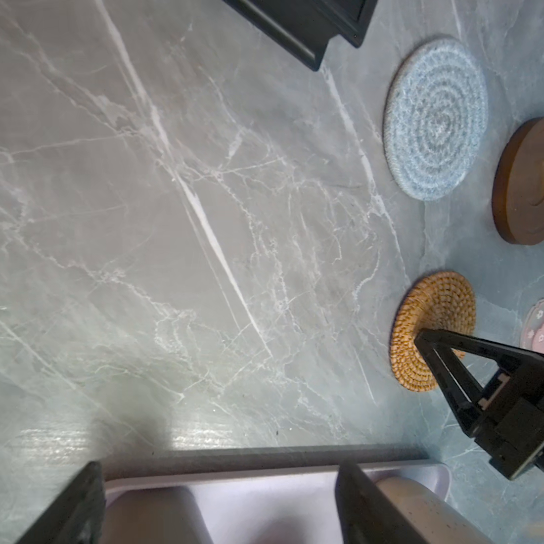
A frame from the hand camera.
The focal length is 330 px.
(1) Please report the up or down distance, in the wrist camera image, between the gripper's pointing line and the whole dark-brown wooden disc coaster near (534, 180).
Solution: Up: 35mm
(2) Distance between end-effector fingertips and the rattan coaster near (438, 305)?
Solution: 279mm
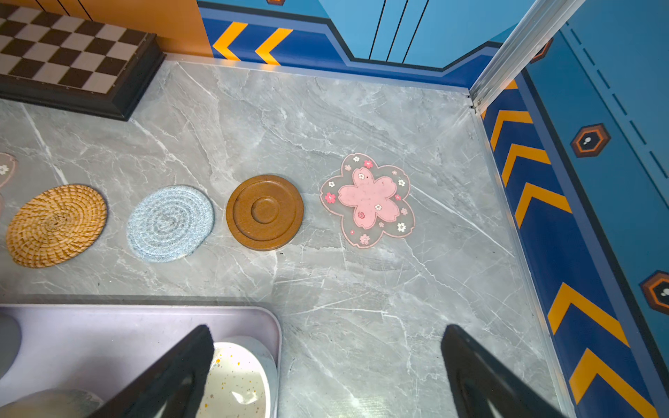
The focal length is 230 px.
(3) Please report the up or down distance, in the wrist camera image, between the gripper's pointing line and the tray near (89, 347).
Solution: Down: 165mm
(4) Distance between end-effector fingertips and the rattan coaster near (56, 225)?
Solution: 415mm
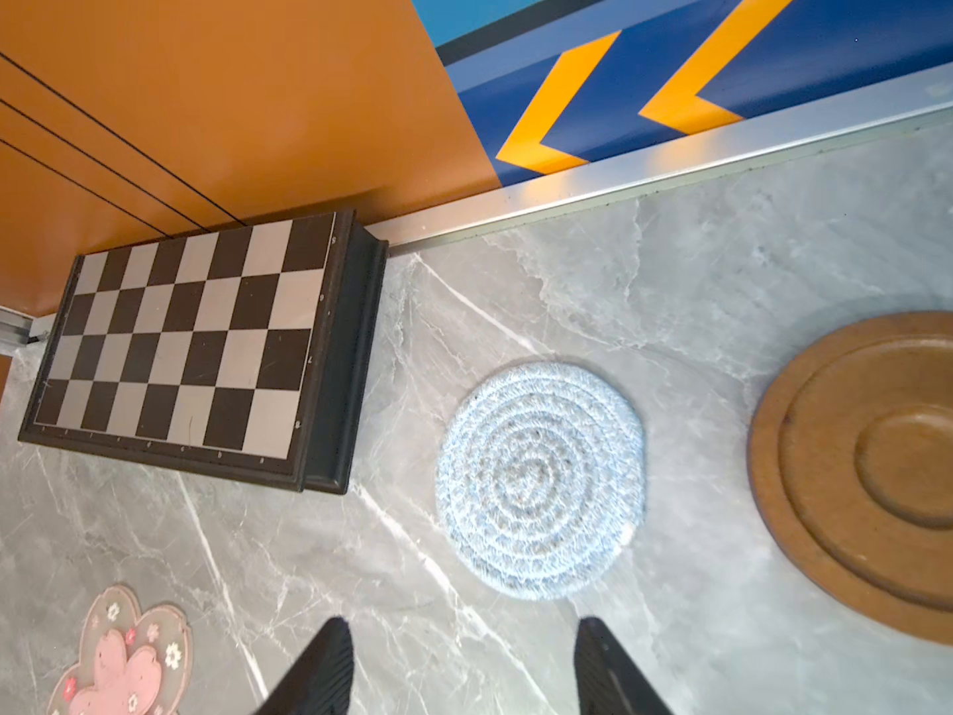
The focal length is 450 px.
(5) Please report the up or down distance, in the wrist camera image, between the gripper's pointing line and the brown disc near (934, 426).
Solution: Up: 3mm
